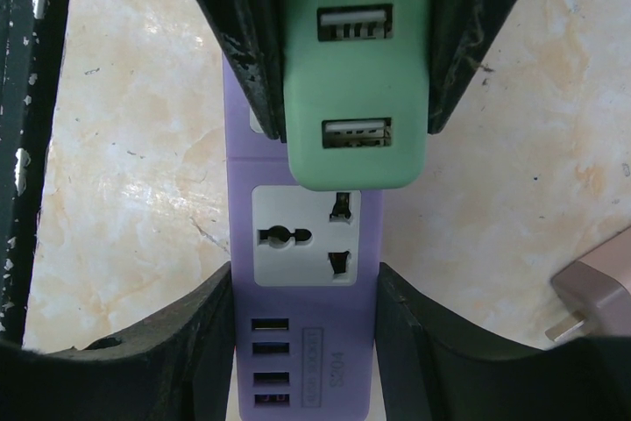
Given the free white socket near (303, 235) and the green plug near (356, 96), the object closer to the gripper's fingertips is the free white socket.
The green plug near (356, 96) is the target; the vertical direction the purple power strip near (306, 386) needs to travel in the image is up.
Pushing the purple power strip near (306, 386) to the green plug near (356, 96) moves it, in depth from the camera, closer
